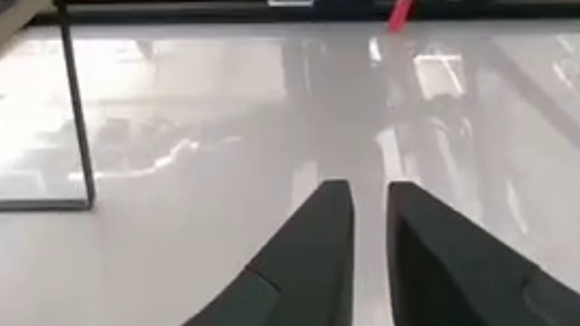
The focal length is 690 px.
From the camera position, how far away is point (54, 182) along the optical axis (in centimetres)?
45.1

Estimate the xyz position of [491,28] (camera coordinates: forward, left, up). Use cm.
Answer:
(66.5, -19.8, 13.2)

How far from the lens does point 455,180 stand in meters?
0.446

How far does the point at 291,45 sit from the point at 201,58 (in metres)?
0.085

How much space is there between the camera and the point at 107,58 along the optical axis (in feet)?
2.053

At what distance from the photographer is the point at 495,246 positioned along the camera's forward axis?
0.082 metres

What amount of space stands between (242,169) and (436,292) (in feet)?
1.270

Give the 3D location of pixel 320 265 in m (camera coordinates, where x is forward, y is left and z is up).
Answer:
(0.078, -0.003, -0.011)

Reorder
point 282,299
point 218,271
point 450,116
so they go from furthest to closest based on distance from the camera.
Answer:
1. point 450,116
2. point 218,271
3. point 282,299

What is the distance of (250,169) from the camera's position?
46.1 cm

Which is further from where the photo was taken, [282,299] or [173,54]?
[173,54]

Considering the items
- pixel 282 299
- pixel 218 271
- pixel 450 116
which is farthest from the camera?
pixel 450 116

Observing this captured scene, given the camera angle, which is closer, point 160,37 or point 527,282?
point 527,282

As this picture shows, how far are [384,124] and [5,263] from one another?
0.270 m

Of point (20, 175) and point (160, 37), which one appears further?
point (160, 37)

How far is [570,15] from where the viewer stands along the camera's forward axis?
0.685 metres

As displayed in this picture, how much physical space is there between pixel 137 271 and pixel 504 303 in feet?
1.071

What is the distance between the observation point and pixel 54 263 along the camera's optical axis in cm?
38.2

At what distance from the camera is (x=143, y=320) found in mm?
343

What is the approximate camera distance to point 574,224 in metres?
0.400

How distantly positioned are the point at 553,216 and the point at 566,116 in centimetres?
13.6

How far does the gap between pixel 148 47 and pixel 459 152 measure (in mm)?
318

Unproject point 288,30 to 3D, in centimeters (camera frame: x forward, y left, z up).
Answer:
(67.4, 0.1, 13.1)
